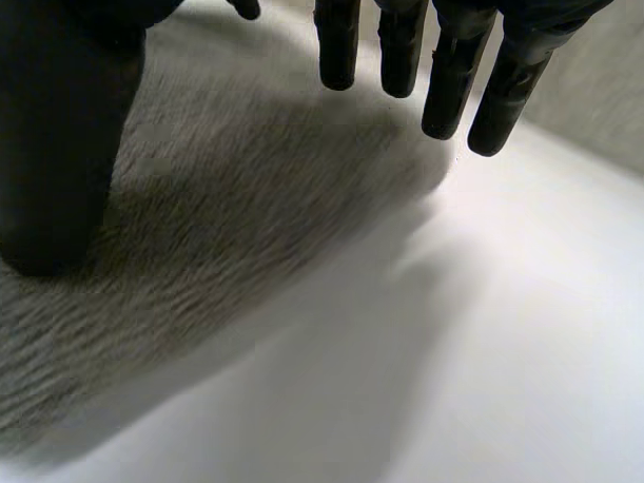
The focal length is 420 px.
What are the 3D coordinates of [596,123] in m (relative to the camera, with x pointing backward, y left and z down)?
(-0.538, -0.357, -0.153)

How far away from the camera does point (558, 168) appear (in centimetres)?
45.0

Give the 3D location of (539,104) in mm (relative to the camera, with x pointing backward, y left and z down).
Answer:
(-573, -302, -190)

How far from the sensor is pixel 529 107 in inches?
22.86

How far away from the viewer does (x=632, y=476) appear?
144 mm

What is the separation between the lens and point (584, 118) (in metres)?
0.544

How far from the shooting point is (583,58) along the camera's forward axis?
0.527 meters

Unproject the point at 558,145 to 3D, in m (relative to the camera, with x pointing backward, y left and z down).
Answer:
(-0.546, -0.312, -0.127)

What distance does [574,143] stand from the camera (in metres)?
0.559

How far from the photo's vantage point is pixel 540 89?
56.7 cm

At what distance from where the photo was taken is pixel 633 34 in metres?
0.489

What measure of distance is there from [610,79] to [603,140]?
75mm

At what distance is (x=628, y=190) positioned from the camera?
46.9cm
